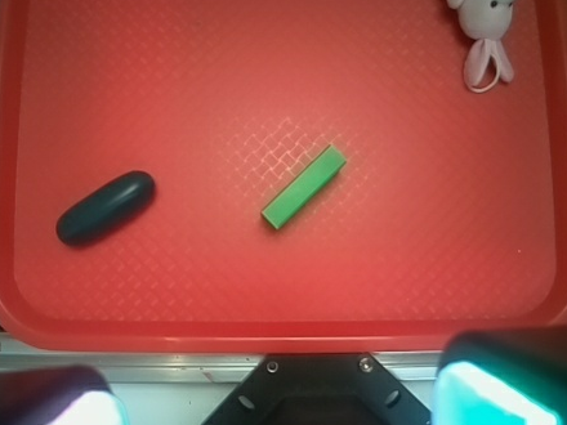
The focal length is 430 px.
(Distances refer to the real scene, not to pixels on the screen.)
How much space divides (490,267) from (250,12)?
0.809 ft

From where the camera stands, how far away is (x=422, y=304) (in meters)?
0.282

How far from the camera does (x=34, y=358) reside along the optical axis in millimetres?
281

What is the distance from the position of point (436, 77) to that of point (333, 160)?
0.108 metres

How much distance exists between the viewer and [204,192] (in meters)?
0.292

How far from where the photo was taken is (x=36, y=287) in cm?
28.1

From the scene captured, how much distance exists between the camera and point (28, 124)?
0.979 feet

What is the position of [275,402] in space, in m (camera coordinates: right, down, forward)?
(-0.005, 0.114, 0.247)

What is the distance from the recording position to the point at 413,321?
27.9cm

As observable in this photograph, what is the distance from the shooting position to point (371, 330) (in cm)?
26.9

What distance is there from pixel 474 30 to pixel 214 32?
0.182m

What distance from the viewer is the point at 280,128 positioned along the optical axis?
0.299 m

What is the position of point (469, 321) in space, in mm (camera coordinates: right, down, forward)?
(126, 73, 278)

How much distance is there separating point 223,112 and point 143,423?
217 mm

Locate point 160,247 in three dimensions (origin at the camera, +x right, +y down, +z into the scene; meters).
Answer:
(-0.083, 0.024, 0.286)

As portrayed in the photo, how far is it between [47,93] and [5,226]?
0.098m

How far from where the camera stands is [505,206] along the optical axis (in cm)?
29.3

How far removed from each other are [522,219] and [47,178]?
0.333 meters
